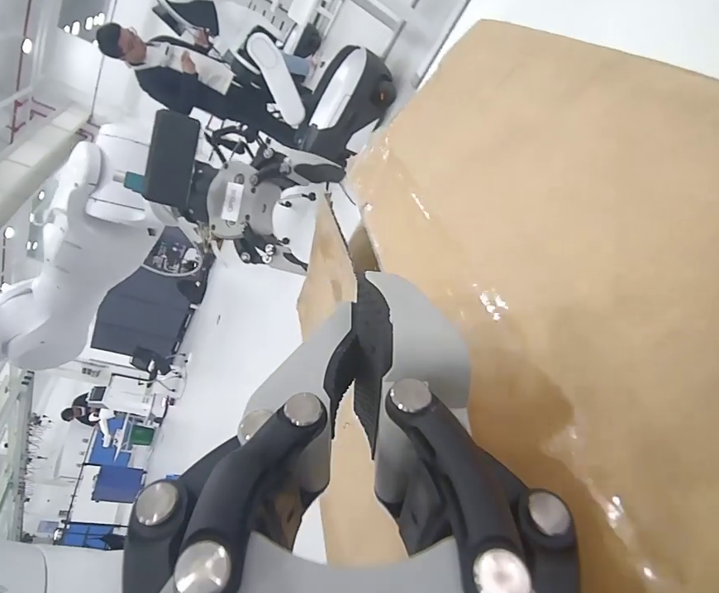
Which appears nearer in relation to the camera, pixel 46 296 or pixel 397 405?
pixel 397 405

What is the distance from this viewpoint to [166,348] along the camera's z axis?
4.695m

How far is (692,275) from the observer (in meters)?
0.093

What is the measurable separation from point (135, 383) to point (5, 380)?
196.3cm

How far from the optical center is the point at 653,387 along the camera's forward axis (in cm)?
9.3

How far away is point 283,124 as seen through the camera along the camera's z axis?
8.313 ft

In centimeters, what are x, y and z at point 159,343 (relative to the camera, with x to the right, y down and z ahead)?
(-239.8, 56.0, 466.5)

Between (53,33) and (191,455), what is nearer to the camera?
(191,455)

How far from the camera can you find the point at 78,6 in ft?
16.315

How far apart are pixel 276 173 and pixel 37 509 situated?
7.113m

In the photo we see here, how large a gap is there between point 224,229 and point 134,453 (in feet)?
17.164

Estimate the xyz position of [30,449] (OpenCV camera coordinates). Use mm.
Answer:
(-4510, 2096, 5160)

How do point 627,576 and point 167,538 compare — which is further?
point 627,576

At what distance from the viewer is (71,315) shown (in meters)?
0.484

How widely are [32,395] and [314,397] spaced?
6.794 m

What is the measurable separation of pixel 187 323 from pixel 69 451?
2478 millimetres

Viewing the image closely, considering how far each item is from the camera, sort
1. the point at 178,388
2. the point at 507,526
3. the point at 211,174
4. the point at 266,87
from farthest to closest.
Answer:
the point at 178,388
the point at 266,87
the point at 211,174
the point at 507,526

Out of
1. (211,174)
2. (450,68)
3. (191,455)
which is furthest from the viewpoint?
(191,455)

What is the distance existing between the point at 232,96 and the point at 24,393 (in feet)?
17.000

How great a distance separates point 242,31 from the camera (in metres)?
2.003

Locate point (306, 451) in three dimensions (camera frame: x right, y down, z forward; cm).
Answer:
(-1.1, 3.1, 7.7)

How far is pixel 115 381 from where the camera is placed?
4.581 metres

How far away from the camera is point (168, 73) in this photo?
224.0 cm
